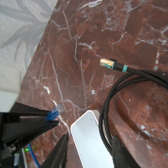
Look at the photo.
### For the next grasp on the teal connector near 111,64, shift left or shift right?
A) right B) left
A) right

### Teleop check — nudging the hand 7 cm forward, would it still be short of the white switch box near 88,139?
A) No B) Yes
A) No

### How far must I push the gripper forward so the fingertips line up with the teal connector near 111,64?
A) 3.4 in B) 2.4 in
A) 3.4 in

